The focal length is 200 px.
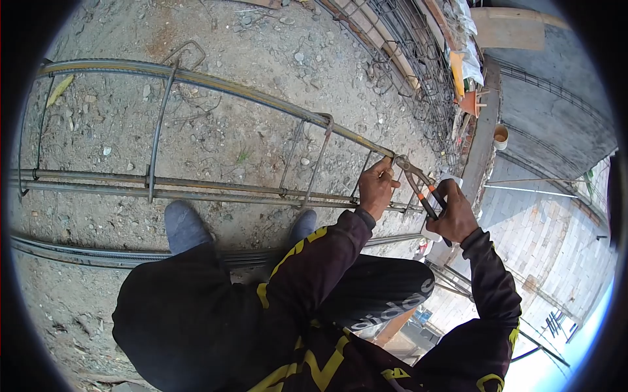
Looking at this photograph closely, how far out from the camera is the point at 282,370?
0.144 m

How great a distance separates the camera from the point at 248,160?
0.474 metres

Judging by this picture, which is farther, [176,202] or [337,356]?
[176,202]

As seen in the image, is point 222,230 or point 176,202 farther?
point 222,230

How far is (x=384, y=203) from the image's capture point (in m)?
0.362

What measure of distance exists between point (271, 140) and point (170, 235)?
34.6cm

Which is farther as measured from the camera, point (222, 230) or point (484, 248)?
point (222, 230)

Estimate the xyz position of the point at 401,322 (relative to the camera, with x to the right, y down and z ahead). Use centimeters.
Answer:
(115.3, 165.3, 220.8)

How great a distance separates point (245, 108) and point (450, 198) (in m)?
0.487

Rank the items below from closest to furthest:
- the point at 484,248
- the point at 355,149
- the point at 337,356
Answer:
the point at 337,356
the point at 484,248
the point at 355,149

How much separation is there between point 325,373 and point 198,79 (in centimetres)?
33.5

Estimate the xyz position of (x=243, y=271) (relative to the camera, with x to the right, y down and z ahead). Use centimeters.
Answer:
(-22.7, 21.7, 56.8)

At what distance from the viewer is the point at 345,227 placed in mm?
340

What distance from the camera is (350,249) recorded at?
0.338 m

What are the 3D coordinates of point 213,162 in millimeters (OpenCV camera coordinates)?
(-238, -89, 414)

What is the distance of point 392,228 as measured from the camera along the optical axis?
47.62 inches

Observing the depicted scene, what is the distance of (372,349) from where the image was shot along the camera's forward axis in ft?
0.671

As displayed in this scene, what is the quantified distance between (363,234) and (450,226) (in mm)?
171

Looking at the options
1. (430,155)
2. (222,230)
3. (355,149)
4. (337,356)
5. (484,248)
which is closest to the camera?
(337,356)

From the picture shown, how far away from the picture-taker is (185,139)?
1.162 ft

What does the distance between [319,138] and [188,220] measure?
43.6 cm

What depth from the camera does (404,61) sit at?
1.978 feet

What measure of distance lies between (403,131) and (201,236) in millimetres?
970
